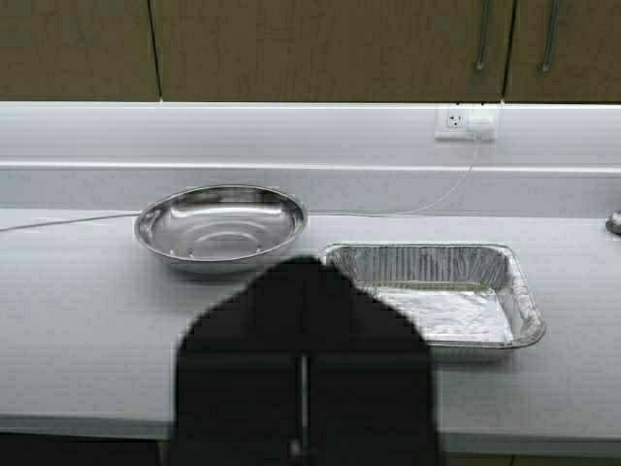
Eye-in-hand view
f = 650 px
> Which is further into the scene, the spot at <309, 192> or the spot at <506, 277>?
the spot at <309, 192>
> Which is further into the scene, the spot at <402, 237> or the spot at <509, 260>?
the spot at <402, 237>
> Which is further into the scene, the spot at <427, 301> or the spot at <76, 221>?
the spot at <76, 221>
